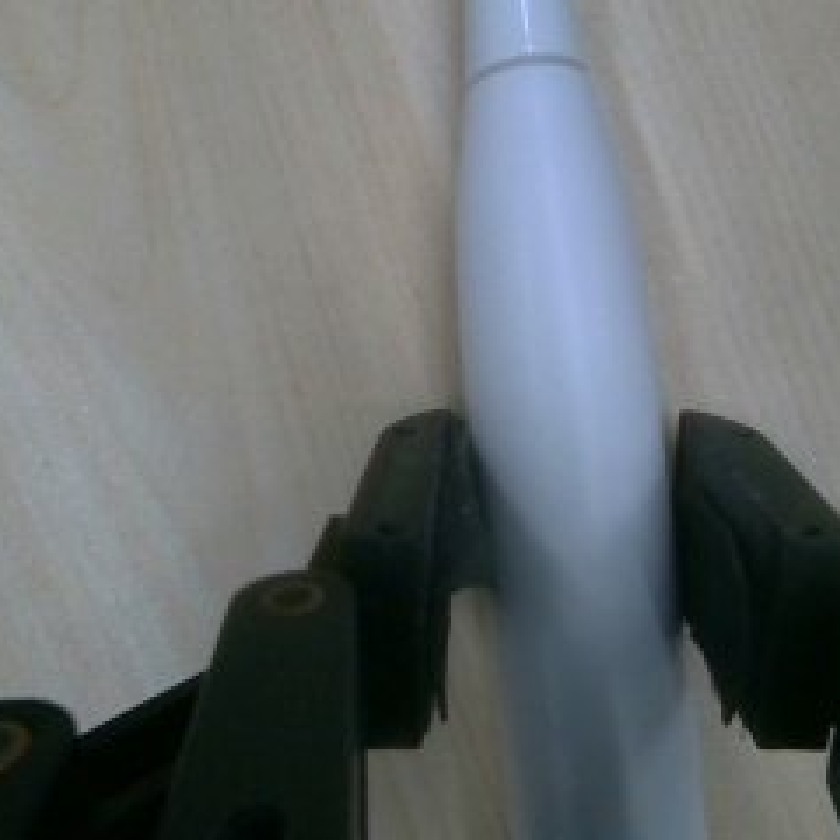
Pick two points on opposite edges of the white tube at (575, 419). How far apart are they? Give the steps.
Real span ≈ 2.1 cm
Opposite edges: (473, 431), (658, 411)
Span in the image = √((658 - 473)² + (431 - 411)²) = 186 px
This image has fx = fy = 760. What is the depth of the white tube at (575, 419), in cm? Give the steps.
Depth = focal length · real span / span in the image = 760 · 2.1 / 186 = 8.6 cm
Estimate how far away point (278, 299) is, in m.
0.110
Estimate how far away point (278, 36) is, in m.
0.109
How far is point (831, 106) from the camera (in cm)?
11.1
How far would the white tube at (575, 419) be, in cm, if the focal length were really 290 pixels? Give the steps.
Depth = focal length · real span / span in the image = 290 · 2.1 / 186 = 3.3 cm
